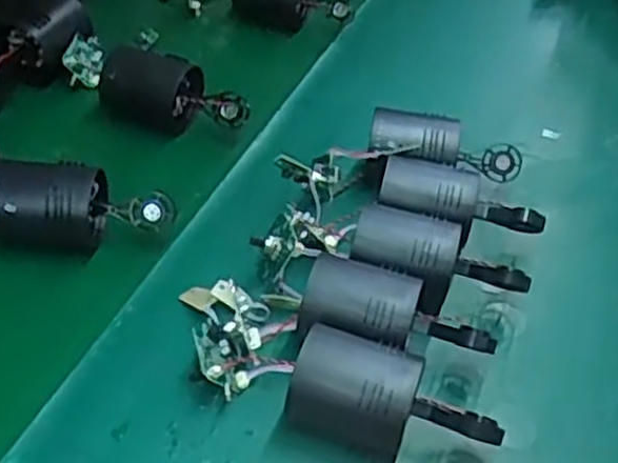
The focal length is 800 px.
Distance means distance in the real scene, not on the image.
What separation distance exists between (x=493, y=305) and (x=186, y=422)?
219mm

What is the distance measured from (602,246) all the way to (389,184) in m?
0.174

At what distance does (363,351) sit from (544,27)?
574mm

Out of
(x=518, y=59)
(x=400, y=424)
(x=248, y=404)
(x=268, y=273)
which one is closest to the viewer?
(x=400, y=424)

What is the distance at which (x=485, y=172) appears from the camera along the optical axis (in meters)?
0.606

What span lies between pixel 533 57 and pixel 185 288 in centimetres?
53.1

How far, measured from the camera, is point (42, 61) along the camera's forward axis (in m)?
0.693

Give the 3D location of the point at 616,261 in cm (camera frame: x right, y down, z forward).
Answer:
(22.8, 2.2, 58.4)

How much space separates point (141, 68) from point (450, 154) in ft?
0.830

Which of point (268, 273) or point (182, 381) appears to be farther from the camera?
point (268, 273)

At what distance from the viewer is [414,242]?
502 mm

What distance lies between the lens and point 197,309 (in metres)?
0.503

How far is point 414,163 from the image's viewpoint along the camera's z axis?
1.832 ft

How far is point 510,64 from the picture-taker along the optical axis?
2.883 ft

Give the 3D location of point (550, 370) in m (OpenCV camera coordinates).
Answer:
(0.152, 0.088, 0.499)

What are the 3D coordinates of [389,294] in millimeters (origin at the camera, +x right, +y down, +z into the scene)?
(46, 36, 461)

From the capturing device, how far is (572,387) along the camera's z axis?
0.491 meters

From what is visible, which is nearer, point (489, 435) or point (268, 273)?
point (489, 435)

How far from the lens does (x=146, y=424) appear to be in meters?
0.451

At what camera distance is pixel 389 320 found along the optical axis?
45.8cm

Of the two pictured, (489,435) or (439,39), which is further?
(439,39)

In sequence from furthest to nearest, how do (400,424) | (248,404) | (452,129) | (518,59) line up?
(518,59)
(452,129)
(248,404)
(400,424)

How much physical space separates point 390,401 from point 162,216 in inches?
8.66
